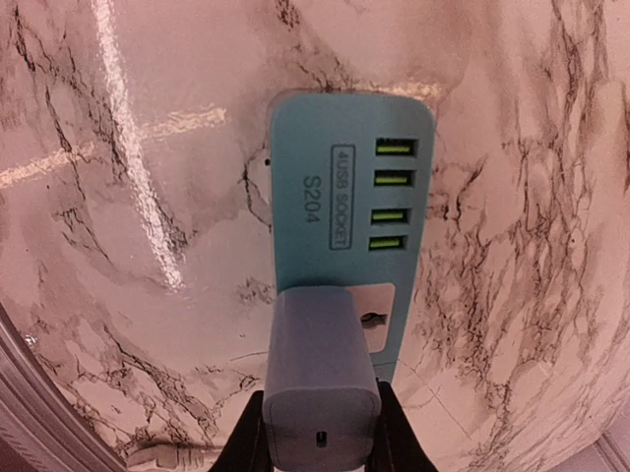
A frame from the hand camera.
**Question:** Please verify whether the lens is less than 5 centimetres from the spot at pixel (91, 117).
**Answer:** No.

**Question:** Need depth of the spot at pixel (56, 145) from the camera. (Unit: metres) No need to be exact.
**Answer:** 0.10 metres.

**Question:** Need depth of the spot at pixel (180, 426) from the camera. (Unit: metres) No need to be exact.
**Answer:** 0.18 metres.

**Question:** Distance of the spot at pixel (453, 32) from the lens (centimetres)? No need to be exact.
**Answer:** 11 centimetres.

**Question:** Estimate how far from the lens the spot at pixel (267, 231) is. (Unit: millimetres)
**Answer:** 133 millimetres.

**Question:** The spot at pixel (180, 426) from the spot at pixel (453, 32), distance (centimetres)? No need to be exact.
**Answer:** 25 centimetres.

